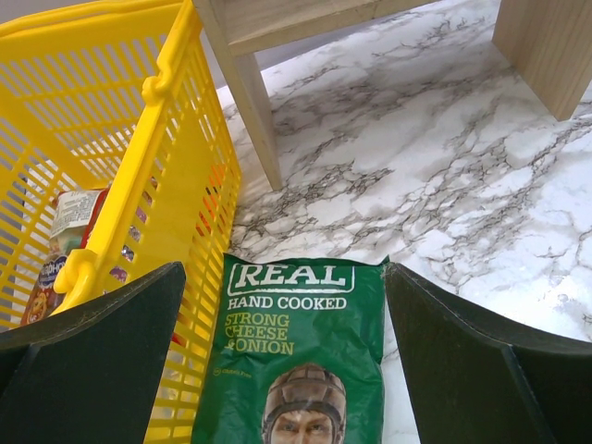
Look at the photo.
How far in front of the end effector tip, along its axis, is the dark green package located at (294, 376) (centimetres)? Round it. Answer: 2cm
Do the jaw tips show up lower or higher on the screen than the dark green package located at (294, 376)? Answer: higher
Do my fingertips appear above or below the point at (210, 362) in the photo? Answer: above
